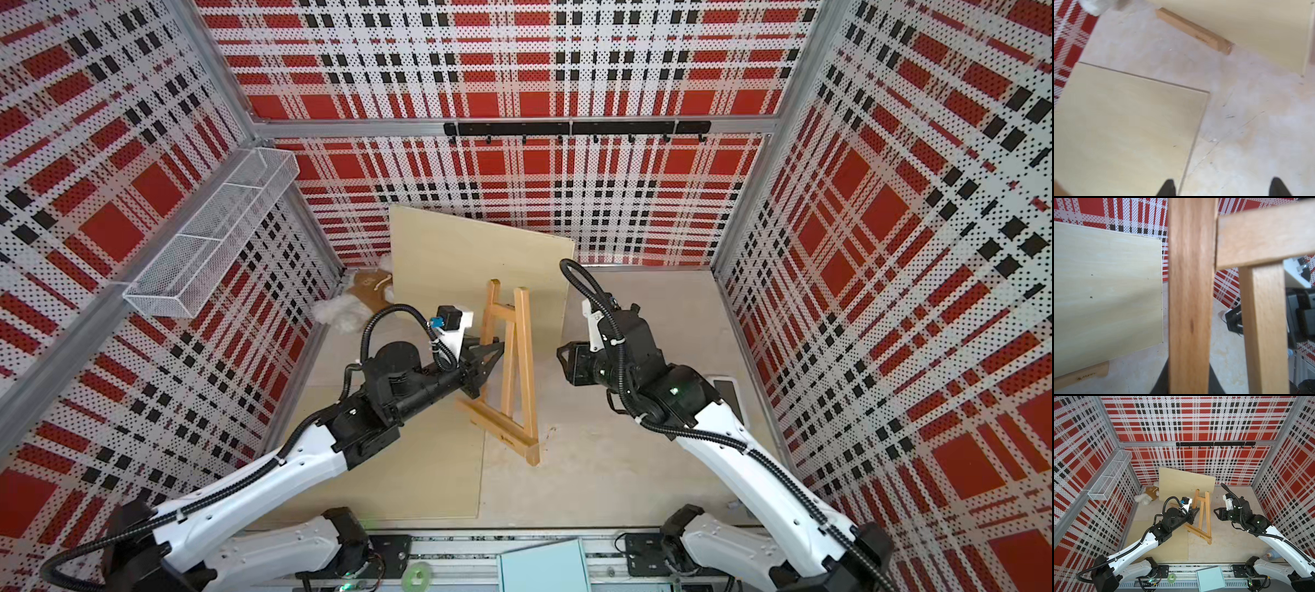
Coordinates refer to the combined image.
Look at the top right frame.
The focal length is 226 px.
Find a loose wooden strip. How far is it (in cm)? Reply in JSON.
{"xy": [1194, 32], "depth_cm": 42.6}
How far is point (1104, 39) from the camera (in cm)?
63.6
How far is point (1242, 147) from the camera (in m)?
0.37
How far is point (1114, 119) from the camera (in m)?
0.50
